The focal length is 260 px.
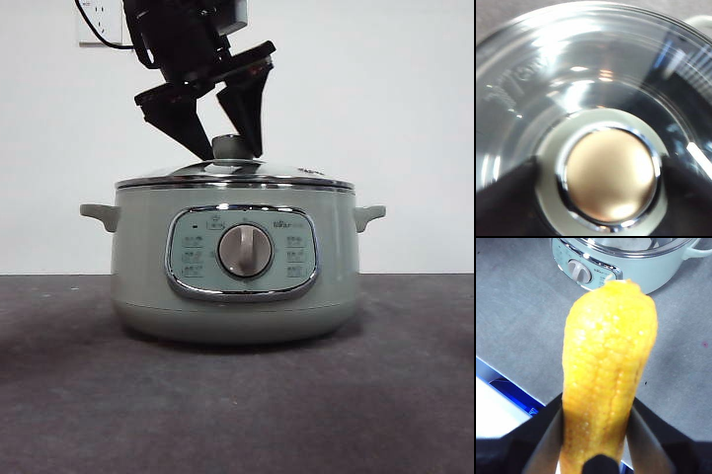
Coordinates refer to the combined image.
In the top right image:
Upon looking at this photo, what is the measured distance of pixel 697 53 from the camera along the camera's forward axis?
0.187 metres

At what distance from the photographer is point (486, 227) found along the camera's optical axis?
84 mm

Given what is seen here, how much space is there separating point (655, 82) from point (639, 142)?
9.1cm

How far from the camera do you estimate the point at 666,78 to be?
0.642ft

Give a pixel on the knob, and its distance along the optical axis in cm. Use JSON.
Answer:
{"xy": [610, 176], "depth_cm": 11.6}

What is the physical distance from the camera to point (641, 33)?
0.616ft

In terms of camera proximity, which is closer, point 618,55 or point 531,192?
point 531,192

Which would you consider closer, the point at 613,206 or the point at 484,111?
the point at 613,206

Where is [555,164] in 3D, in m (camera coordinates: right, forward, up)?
(-0.017, 0.120, -0.021)

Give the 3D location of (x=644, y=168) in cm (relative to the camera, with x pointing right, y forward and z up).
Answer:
(2.2, 11.8, -2.2)

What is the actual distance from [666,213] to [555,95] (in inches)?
4.64

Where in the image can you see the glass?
[525,97]

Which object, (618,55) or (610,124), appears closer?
(610,124)

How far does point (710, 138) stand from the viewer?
199 millimetres

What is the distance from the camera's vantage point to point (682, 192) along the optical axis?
10.4cm

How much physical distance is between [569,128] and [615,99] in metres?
0.084

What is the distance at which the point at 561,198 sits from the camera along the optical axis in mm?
117

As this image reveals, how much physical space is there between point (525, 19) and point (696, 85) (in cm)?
12.7

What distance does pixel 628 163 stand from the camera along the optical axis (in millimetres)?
117
